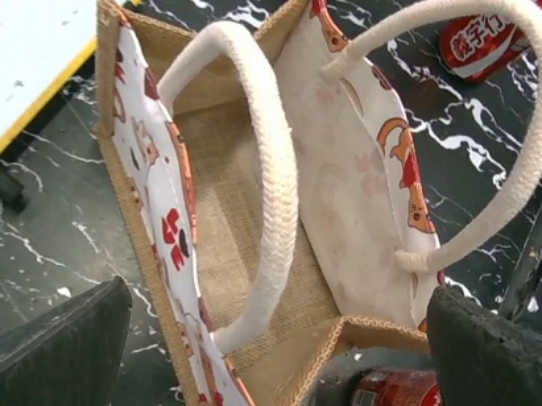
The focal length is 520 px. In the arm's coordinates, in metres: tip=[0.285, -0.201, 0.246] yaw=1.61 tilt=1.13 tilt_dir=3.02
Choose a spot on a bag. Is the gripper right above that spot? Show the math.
Bag: at (259, 301)
Going straight down, the gripper lands at: (262, 302)
Error right in the picture ≈ 0.000 m
Error up in the picture ≈ 0.001 m
Picture right, in the arm's axes = (cos(yaw), sin(yaw)) = (cos(1.61), sin(1.61)) = (-0.039, 0.999)
Picture up, in the arm's axes = (-sin(yaw), cos(yaw)) = (-0.999, -0.039)
Move = error right · picture right + error up · picture up = 0.000 · (-0.039, 0.999) + 0.001 · (-0.999, -0.039) = (-0.001, 0.000) m
New position = tip + move = (0.285, -0.201) + (-0.001, 0.000) = (0.284, -0.201) m
Length of the move = √((-0.001)² + 0.000²) = 0.001 m
Lined up (within 0.02 m)? 0.001 < 0.02, so yes
